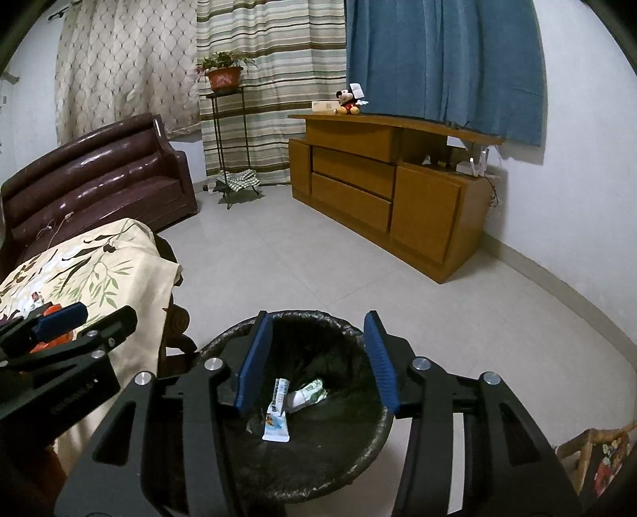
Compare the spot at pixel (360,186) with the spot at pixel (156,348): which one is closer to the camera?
the spot at pixel (156,348)
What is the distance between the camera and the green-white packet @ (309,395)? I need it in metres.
~0.338 meters
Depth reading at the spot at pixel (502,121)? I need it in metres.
~0.866 meters
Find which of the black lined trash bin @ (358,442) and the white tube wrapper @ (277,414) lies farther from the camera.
the white tube wrapper
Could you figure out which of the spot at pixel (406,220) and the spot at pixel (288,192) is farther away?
the spot at pixel (288,192)
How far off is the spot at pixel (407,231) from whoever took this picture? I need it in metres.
~1.110 meters
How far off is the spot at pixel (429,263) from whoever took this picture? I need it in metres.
~1.081 meters
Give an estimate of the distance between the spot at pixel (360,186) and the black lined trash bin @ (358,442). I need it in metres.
~1.227 meters
